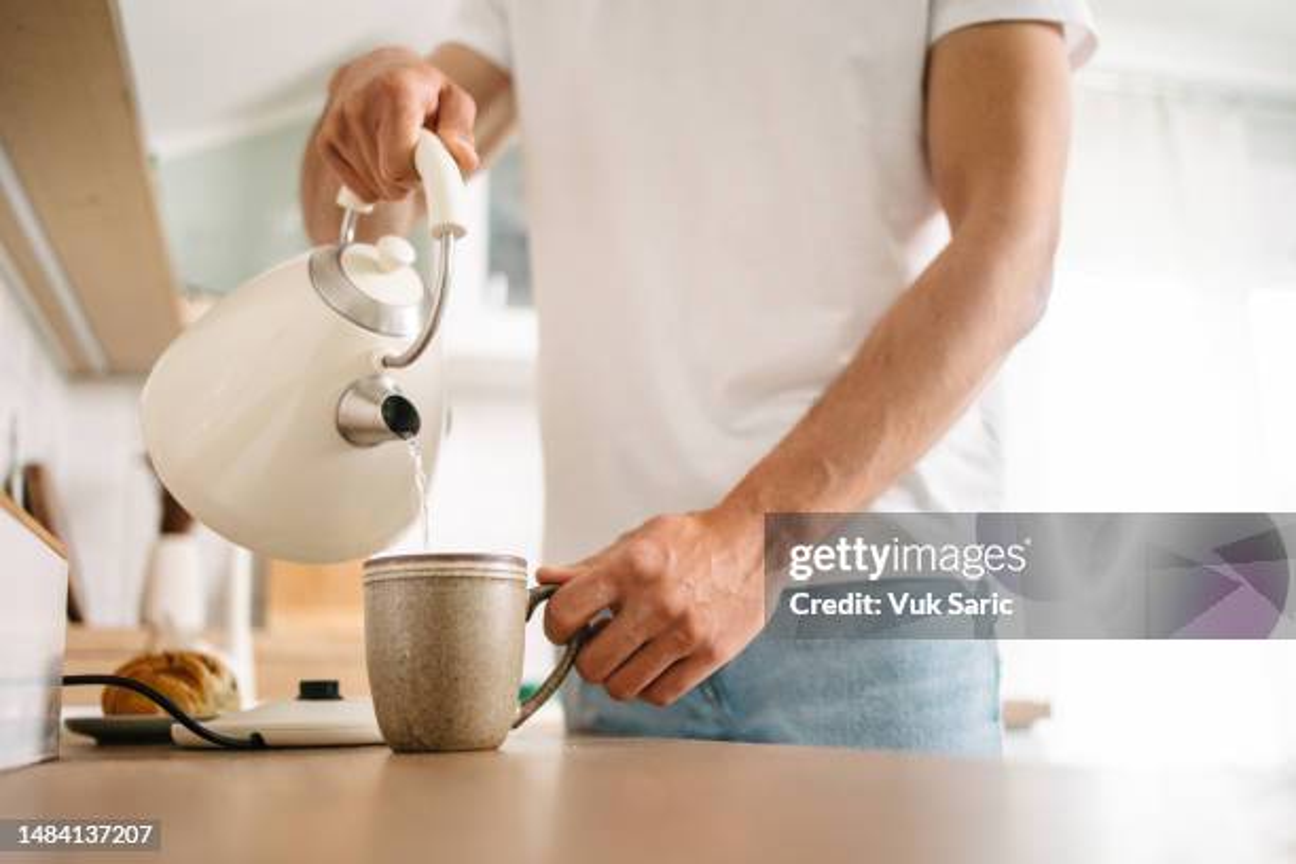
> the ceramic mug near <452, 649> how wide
I'd estimate 0.107 m.
